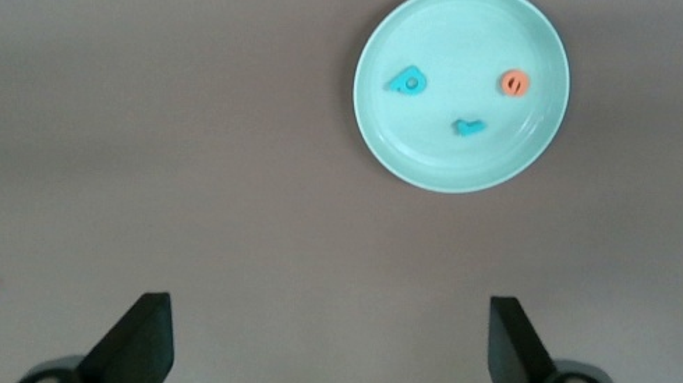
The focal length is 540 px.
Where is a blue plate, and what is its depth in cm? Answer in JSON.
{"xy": [456, 124], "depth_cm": 52.6}
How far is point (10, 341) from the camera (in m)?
0.593
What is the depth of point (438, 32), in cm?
49.6
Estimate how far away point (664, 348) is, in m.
0.635
